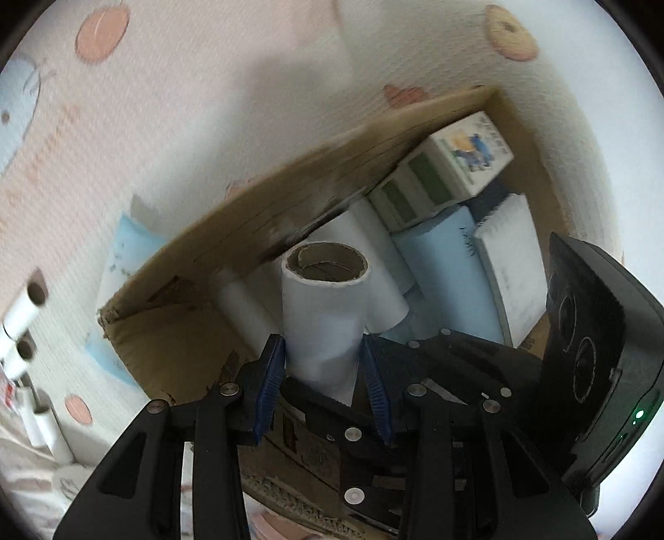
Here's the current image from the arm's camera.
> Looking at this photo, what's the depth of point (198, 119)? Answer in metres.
Approx. 0.229 m
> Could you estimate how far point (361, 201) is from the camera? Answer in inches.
Approx. 9.2 in
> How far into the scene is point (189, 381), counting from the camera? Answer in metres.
Approx. 0.112 m
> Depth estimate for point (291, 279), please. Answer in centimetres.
Approx. 9.9 cm
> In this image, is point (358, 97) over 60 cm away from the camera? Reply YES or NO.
NO
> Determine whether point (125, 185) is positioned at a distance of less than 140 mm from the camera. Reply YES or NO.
NO
